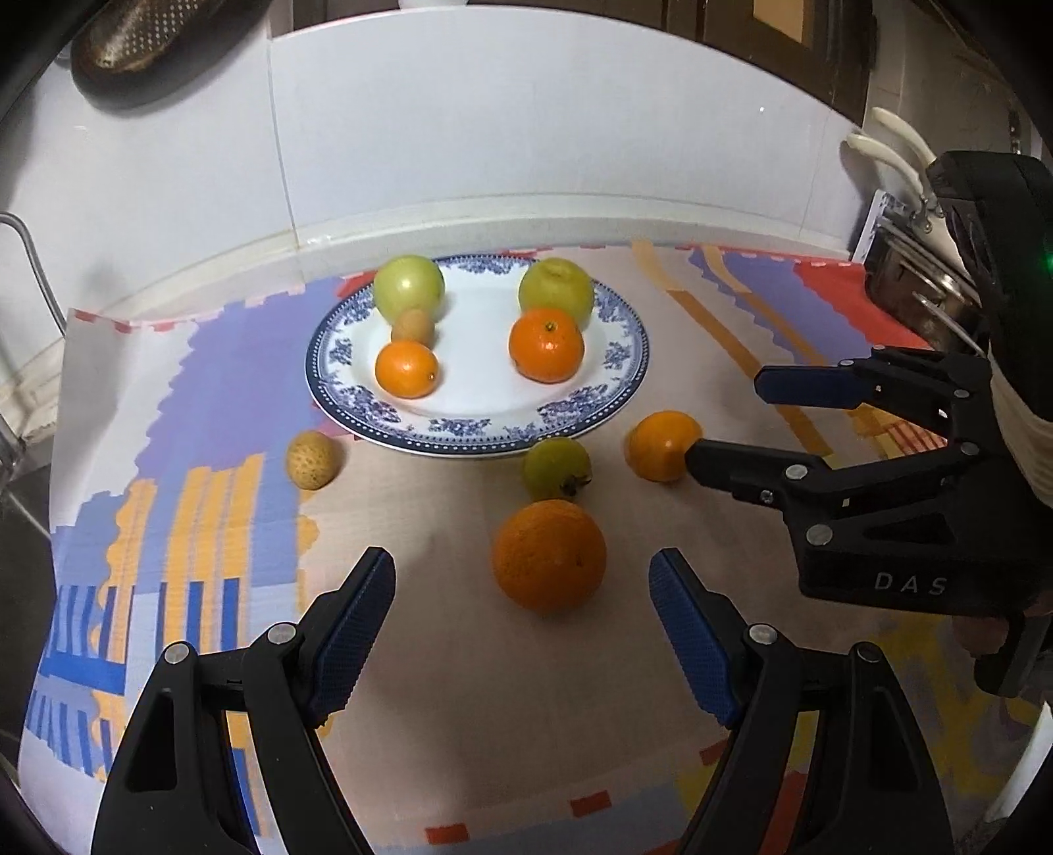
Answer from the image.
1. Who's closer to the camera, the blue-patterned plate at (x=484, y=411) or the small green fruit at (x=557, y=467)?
the small green fruit
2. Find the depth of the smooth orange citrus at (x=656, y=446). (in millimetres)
173mm
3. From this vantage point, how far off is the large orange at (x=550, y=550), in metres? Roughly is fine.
0.13m
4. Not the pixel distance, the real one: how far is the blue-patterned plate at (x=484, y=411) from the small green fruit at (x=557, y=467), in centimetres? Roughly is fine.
6cm
